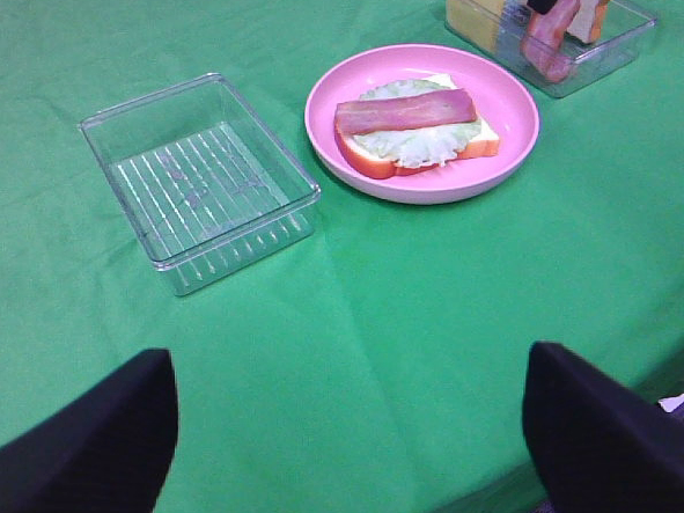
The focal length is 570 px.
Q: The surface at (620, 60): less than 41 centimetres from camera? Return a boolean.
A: false
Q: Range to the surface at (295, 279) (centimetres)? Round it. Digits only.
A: 44
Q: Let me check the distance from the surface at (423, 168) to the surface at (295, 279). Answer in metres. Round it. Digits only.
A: 0.15
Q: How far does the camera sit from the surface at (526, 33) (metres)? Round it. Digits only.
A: 0.56
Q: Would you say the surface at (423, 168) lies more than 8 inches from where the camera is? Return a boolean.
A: true
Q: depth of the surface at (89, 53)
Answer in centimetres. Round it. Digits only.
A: 64
